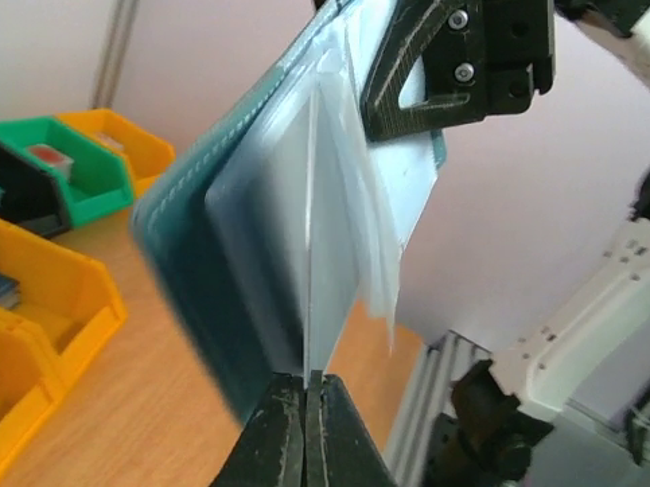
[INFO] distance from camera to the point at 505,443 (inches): 19.3
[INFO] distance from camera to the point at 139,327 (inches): 23.0
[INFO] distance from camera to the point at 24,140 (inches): 28.1
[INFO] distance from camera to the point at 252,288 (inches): 4.9
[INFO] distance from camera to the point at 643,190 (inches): 17.4
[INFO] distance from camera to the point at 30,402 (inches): 16.1
